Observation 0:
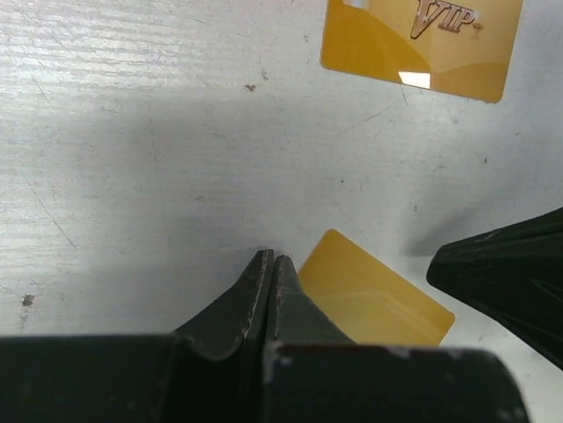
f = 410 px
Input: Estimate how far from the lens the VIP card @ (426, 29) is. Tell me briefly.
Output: The VIP card @ (426, 29) sits about 6.0 inches away.
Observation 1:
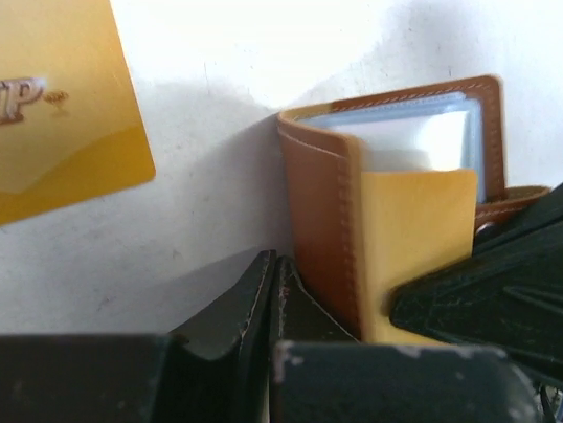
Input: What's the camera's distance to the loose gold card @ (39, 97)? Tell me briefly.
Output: It's about 4.0 inches away.
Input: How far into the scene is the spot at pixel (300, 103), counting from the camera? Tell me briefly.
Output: It's 6.2 inches away.
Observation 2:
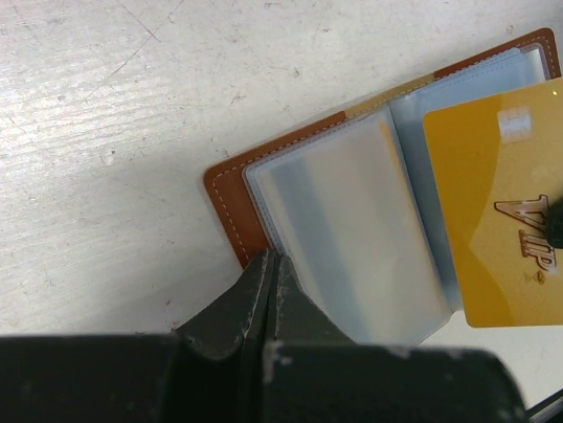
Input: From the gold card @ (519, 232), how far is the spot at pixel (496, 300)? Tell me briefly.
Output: Around 1.1 inches, point to point.
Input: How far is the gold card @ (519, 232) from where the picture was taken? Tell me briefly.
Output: Somewhere near 5.3 inches.
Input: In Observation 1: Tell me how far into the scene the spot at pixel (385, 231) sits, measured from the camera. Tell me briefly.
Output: Around 4.9 inches.
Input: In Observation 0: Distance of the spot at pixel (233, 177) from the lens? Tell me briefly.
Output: It's roughly 5.6 inches from the lens.
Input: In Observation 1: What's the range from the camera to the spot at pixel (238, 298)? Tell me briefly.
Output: The spot at pixel (238, 298) sits about 3.9 inches away.
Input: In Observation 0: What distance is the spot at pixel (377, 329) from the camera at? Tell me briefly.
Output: Looks like 7.0 inches.
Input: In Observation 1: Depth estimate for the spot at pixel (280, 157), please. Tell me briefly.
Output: Estimated at 6.0 inches.
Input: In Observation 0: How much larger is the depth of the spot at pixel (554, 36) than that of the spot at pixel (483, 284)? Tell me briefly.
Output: The gap is 1.4 inches.
